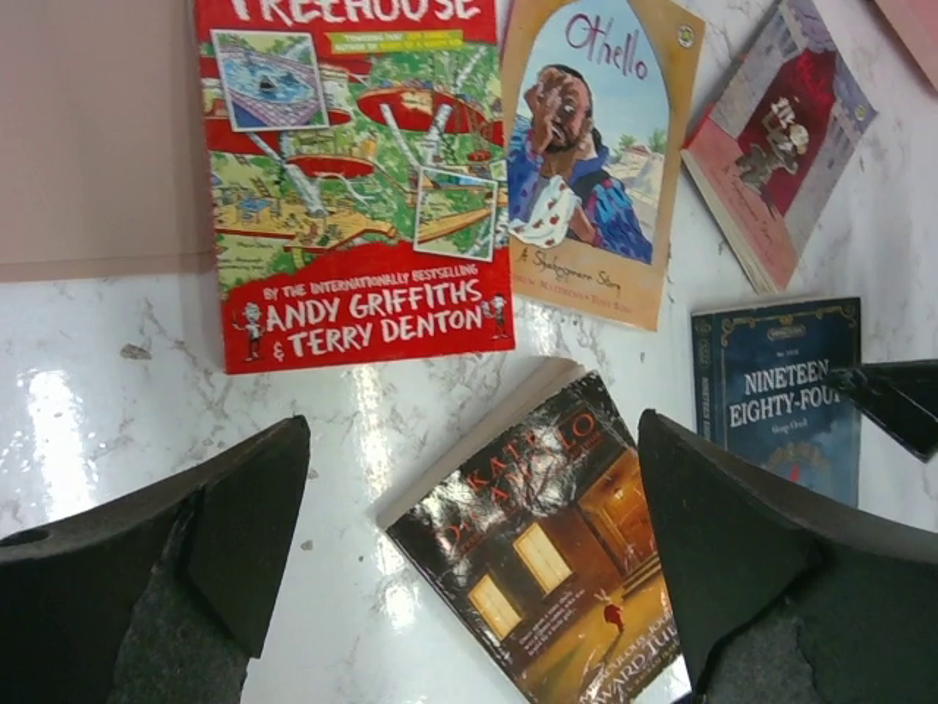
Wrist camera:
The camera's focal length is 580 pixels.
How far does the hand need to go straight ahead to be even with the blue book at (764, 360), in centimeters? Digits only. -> 16.2
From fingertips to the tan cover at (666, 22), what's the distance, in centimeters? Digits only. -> 31.2
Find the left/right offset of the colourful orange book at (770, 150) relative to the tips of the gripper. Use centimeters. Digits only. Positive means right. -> 20.3
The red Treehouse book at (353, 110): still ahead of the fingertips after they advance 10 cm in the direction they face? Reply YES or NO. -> YES
